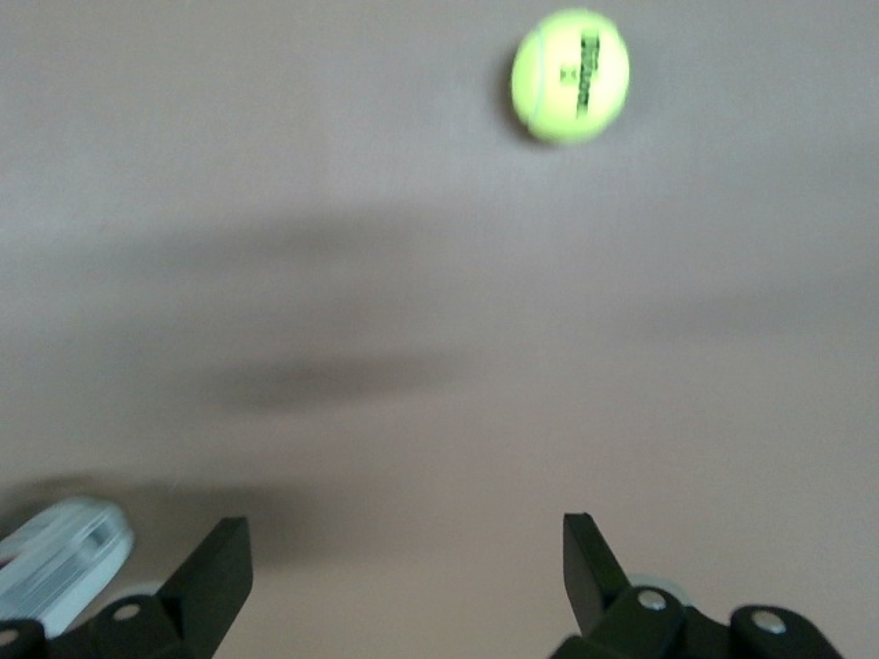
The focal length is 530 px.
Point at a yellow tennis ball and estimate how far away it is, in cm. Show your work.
Position in the image: (569, 81)
Edges: (511, 76), (628, 76)
Size in pixels = 628 - 511 = 117 px
Real size ≈ 6.5 cm
Depth = focal length * real size / size in pixels = 530 * 6.5 / 117 = 29.4 cm
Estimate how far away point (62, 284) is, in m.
0.368
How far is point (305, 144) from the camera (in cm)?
35.0
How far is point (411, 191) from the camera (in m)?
0.360
